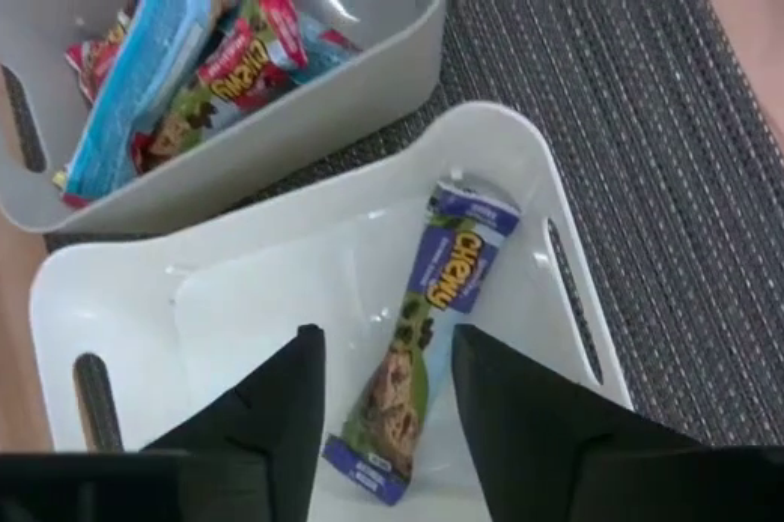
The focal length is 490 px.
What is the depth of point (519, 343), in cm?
21.2
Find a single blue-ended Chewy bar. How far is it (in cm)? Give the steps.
Pixel: (434, 301)
Edges: (359, 483), (479, 193)
Apparent size = sqrt((479 - 359)^2 + (483 - 193)^2) = 314 px
Real size: about 13.2 cm
Depth = focal length * real size / apparent size = 490 * 13.2 / 314 = 20.6 cm
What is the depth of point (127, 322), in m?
0.226
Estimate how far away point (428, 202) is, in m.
0.223
